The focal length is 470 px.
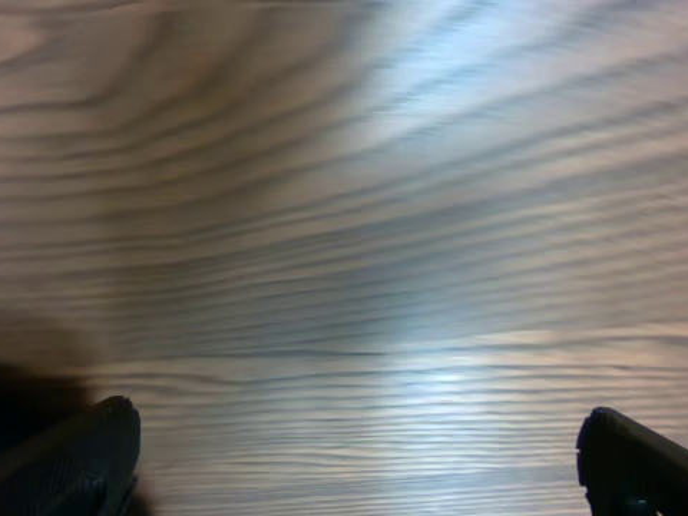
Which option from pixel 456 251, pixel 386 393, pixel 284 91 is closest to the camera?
pixel 284 91

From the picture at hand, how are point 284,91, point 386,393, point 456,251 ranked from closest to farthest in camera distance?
point 284,91, point 456,251, point 386,393

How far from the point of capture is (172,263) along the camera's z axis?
6.74 inches

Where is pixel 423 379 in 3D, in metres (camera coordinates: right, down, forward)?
(0.033, 0.050, 0.191)

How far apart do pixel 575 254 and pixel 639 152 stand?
0.041 meters

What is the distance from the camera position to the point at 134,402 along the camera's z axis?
0.194 meters

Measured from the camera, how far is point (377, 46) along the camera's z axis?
0.472 feet

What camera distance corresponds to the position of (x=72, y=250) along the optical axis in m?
0.169

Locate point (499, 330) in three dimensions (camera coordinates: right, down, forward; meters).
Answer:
(0.062, 0.029, 0.182)

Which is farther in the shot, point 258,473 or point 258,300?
point 258,473

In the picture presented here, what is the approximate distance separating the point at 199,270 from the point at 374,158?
2.95 inches

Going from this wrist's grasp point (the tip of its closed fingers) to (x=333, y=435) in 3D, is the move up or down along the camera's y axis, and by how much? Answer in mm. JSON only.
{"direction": "down", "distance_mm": 43}

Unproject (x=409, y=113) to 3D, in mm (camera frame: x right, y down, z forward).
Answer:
(21, -47, 151)

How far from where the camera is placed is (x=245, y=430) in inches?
7.88

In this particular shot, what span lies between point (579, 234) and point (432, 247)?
55 mm

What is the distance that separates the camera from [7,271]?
172mm

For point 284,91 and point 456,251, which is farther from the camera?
point 456,251

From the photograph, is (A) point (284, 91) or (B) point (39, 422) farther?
(B) point (39, 422)

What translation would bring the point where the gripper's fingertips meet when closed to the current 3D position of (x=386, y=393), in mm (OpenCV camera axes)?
(15, 22, 98)

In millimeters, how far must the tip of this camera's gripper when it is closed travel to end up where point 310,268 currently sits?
84

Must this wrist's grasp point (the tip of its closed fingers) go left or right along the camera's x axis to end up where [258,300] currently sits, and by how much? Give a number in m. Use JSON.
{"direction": "left", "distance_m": 0.035}

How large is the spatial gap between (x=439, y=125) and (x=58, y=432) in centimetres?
13.0

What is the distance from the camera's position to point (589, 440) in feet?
0.298

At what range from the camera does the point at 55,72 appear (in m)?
0.147

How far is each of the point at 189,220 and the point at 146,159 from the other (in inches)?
0.94

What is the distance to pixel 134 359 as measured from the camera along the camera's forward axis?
0.187 m

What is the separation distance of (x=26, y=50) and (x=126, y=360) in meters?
0.112
